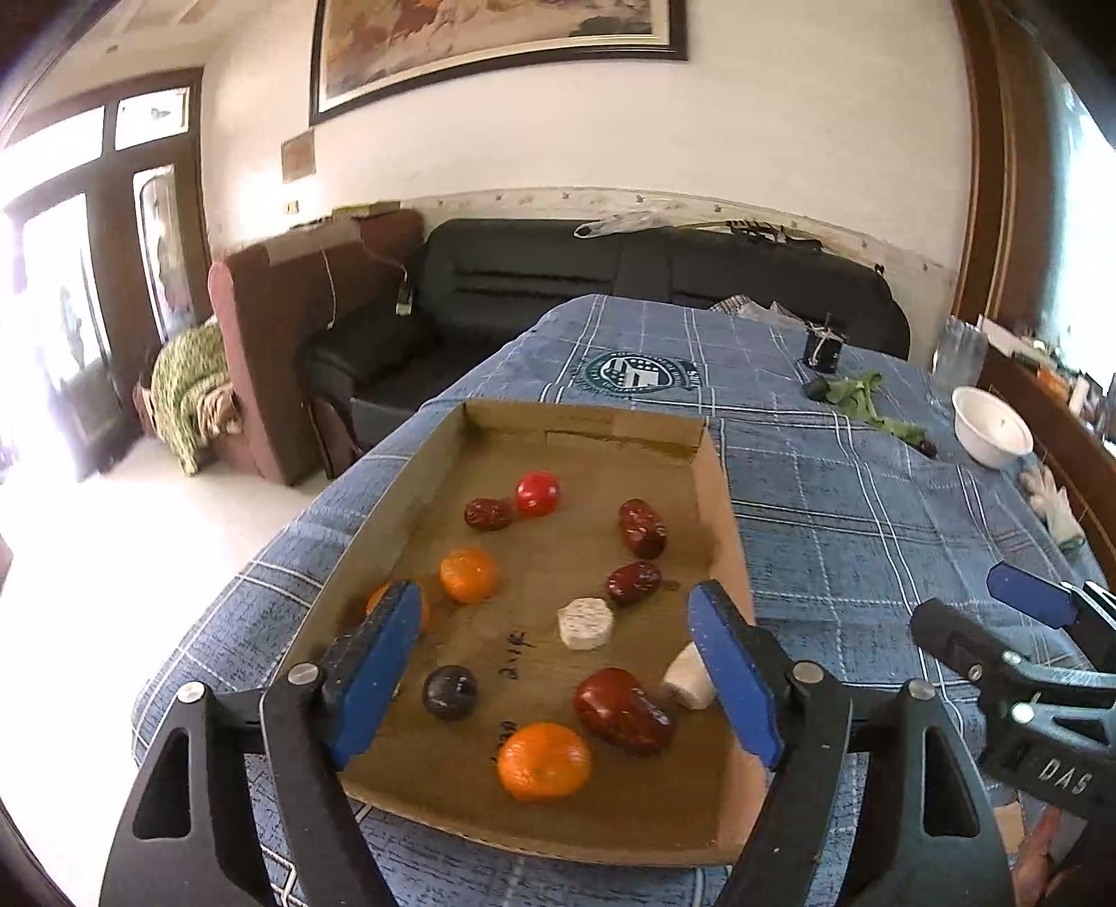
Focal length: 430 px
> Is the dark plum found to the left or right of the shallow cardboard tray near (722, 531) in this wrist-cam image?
left
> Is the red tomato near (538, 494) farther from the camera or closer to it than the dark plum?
farther
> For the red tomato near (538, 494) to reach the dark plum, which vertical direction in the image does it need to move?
down
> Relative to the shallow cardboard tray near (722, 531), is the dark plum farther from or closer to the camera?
closer
